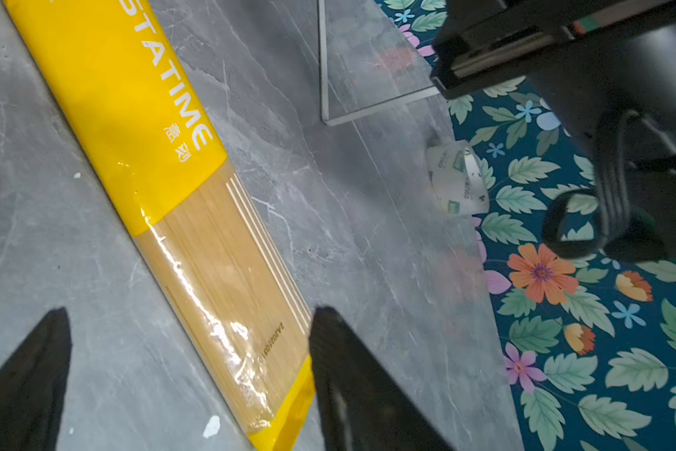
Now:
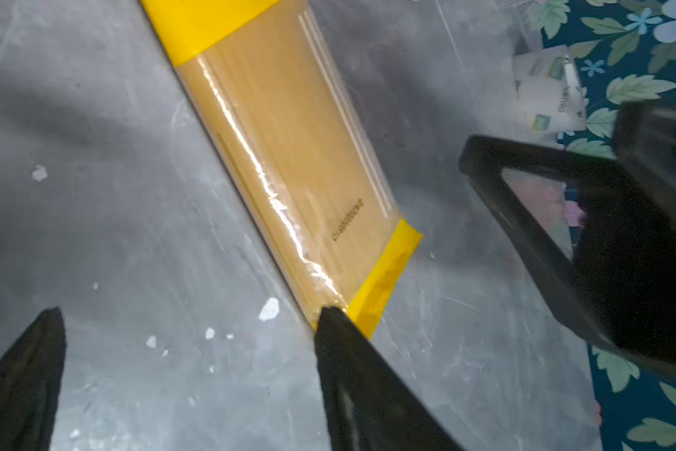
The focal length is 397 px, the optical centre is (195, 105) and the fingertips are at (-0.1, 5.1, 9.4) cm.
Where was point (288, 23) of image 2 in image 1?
[219, 189]
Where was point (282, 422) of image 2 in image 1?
out of view
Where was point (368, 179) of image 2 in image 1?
[287, 304]
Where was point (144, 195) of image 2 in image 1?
[109, 346]
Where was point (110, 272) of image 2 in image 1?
[82, 416]
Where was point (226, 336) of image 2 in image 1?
out of view
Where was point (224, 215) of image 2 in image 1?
[173, 350]
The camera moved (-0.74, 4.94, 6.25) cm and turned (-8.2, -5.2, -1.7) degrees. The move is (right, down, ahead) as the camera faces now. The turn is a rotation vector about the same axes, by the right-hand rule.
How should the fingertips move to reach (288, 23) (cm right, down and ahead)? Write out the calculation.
In image 1: (219, 189)
Lens distortion: small, but non-square pixels can throw off triangulation
Depth ≈ 18.0 cm
Right of the camera ≈ 4.2 cm
Down from the camera ≈ -3.5 cm
From the fingertips = (right, down, depth) − fingertips = (4.2, -3.5, 18.0) − (-0.1, 5.1, 9.4) = (4.3, -8.6, 8.6) cm
Between the fingers? no
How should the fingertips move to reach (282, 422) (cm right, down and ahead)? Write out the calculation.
In image 1: out of view, so can't triangulate
Depth ≈ 17.4 cm
Right of the camera ≈ 3.8 cm
Down from the camera ≈ 13.0 cm
From the fingertips = (right, down, depth) − fingertips = (3.8, 13.0, 17.4) − (-0.1, 5.1, 9.4) = (3.9, 7.9, 8.0) cm
Between the fingers? no
